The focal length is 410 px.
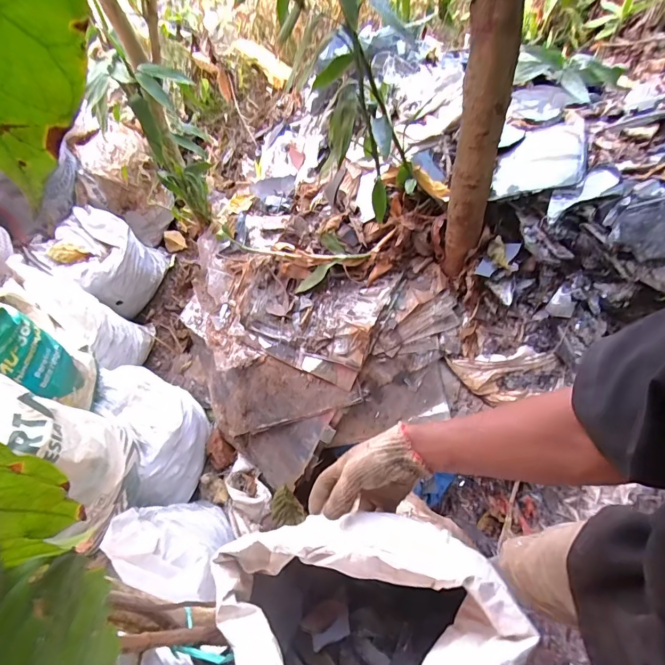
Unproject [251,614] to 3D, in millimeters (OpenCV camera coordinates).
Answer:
(-100, 351, 514)

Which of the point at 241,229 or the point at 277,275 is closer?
the point at 277,275

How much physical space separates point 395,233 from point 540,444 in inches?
30.25

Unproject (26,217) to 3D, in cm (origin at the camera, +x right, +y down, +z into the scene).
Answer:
(-88.2, -33.1, 119.2)

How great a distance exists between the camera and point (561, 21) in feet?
4.40

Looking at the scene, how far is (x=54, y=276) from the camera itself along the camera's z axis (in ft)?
3.80

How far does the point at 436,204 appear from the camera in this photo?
105.1 cm

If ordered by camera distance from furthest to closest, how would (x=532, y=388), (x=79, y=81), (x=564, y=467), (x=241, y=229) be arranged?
(x=241, y=229) > (x=532, y=388) > (x=564, y=467) > (x=79, y=81)

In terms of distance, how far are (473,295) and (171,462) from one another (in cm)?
85.9

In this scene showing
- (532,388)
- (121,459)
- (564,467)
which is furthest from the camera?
(532,388)

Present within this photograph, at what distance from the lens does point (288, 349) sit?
3.522ft

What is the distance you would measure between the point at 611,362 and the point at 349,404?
2.393 ft

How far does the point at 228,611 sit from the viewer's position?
508mm

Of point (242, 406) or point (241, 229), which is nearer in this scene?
point (242, 406)

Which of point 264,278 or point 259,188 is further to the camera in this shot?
point 259,188

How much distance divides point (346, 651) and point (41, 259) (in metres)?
1.25

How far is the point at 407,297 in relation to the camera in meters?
1.05

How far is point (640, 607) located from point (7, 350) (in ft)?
3.37

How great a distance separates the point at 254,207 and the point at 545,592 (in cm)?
131.6

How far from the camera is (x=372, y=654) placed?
1.855ft

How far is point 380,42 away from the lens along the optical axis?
41.58 inches

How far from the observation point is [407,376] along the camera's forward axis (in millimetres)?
1045

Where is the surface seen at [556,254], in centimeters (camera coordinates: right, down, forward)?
(48.3, -16.8, 89.3)
